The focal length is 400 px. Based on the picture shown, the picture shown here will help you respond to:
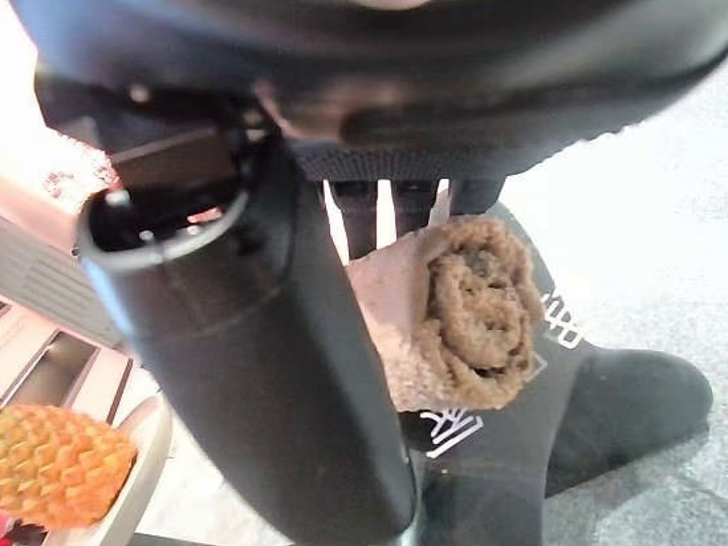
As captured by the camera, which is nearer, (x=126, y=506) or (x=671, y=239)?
(x=126, y=506)

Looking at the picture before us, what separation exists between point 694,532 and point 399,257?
42.7 centimetres

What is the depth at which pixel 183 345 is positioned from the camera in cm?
6.8

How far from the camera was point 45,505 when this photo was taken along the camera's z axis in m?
0.31

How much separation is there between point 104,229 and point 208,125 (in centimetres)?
2.3

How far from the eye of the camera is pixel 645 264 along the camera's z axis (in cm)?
53.4

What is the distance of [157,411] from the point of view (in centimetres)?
37.4

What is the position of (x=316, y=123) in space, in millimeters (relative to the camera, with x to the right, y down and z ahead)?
(-7, -24, 64)

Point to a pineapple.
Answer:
(39, 464)

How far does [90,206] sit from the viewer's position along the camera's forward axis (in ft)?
0.21

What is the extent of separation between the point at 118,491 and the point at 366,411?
1.214 ft

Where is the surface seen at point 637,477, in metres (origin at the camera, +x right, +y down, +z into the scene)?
(0.275, 0.206, 0.387)

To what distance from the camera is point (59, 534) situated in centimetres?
35.4

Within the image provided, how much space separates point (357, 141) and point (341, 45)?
16mm

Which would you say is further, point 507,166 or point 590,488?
point 590,488

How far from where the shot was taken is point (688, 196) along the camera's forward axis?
0.56 m

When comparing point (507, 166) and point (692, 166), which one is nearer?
point (507, 166)

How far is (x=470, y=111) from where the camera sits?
0.06m
